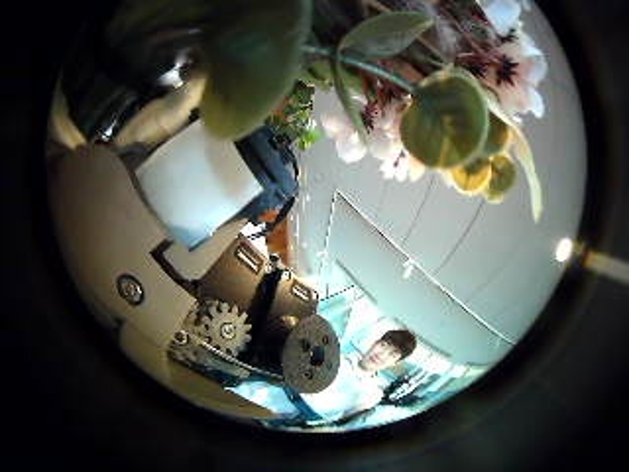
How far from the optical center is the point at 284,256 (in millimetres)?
5572
